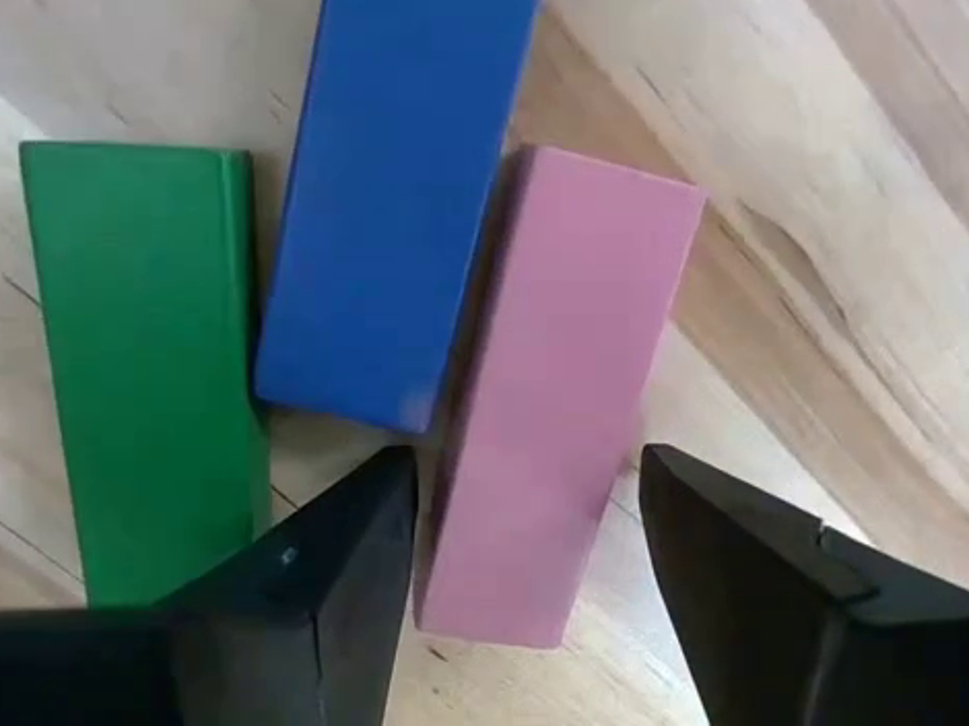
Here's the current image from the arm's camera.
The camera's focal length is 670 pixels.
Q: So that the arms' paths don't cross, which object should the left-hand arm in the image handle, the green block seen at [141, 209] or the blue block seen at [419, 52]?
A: the green block
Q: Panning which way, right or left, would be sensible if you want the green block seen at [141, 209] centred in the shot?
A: left
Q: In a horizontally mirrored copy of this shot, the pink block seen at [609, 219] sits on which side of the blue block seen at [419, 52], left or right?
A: left
